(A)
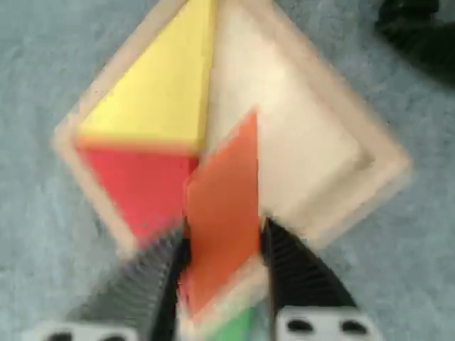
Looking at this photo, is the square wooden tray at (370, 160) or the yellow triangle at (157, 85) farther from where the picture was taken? yellow triangle
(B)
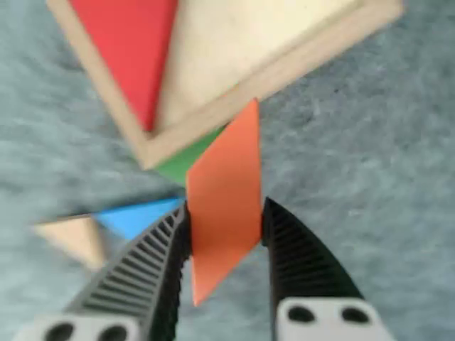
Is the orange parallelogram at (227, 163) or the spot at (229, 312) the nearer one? orange parallelogram at (227, 163)
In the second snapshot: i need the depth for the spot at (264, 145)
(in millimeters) 158
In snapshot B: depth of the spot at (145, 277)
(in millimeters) 87
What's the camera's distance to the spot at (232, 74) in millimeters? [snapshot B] 144
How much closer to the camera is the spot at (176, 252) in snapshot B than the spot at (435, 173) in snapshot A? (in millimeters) 31
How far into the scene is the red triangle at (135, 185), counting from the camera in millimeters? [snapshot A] 155
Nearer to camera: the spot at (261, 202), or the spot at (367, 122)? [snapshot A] spot at (367, 122)
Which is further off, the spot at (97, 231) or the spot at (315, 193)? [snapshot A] spot at (97, 231)
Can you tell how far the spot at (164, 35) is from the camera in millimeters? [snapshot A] 146
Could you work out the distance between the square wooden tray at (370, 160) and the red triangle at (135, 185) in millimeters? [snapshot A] 104
